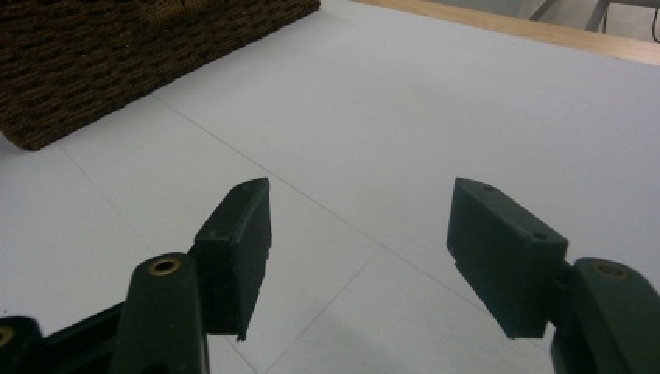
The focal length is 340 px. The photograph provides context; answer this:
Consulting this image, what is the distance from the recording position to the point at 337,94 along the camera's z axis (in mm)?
308

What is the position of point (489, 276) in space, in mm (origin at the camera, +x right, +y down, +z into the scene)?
(39, 22, 82)

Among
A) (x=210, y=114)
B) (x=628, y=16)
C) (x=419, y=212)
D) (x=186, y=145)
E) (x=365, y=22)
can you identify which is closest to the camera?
(x=419, y=212)

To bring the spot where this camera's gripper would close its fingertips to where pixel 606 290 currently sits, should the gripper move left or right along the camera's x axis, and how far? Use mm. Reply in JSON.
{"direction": "right", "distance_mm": 40}

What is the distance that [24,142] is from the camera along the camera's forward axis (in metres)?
0.279

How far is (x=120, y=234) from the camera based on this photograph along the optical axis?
0.217 m

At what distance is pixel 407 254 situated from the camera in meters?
0.188

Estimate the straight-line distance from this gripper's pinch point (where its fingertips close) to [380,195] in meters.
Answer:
0.111

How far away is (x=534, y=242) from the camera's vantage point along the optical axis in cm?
6.8

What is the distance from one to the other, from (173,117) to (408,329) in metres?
0.265

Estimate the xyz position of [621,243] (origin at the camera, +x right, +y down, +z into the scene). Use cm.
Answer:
(15.7, 3.0, 18.0)

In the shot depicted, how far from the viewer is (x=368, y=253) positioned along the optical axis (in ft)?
0.627

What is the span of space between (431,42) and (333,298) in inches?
11.90

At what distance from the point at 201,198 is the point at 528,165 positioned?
0.223 metres

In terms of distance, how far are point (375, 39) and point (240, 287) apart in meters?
0.364

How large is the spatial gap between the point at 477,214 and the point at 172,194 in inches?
8.37

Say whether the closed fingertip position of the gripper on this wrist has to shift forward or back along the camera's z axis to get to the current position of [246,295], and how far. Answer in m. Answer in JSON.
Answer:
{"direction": "back", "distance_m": 0.036}

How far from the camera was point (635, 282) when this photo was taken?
0.061m

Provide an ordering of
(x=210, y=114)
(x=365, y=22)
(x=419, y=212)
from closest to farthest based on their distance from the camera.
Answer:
(x=419, y=212) < (x=210, y=114) < (x=365, y=22)

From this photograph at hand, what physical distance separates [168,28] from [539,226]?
14.30 inches

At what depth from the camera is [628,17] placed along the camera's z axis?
1575 millimetres

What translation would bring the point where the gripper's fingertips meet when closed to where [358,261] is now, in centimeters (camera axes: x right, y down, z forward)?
(0.8, 3.3, 7.6)

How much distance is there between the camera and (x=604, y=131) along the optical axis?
242mm

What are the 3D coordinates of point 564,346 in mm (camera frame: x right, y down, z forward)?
(44, 30, 63)

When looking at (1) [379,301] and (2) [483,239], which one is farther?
(1) [379,301]

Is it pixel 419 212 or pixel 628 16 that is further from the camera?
pixel 628 16

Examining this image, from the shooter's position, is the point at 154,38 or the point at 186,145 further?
the point at 154,38
